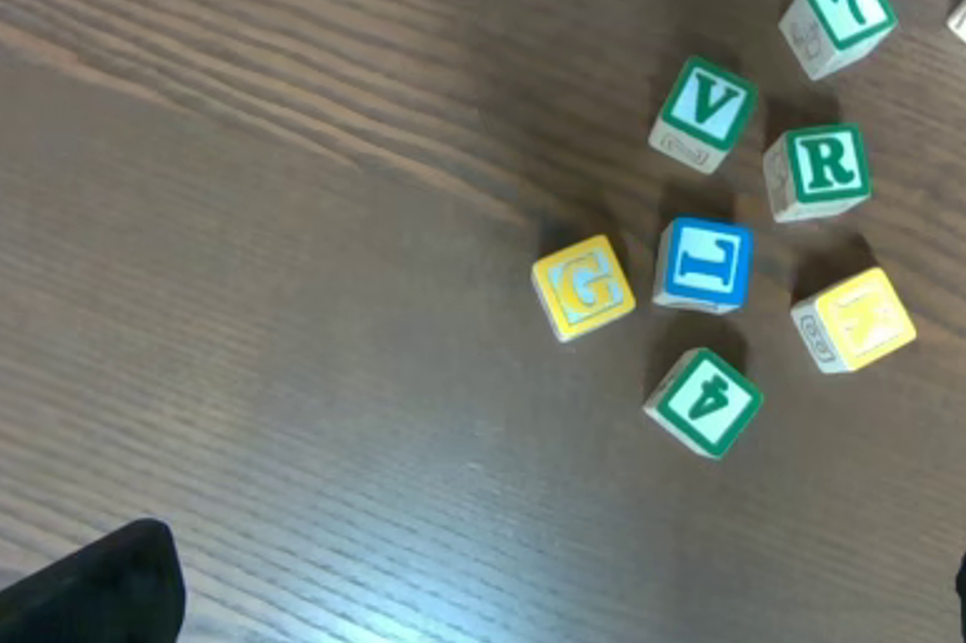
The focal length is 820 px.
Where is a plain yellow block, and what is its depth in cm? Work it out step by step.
Pixel: (576, 278)
Endpoints: (566, 248), (599, 327)
Size in pixels = √((599 - 566)² + (327 - 248)²) = 86 px
True size ≈ 3.2 cm
Distance = focal length × true size / size in pixels = 820 × 3.2 / 86 = 30.5 cm
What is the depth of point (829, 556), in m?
0.323
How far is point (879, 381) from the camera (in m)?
0.334
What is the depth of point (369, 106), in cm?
34.0
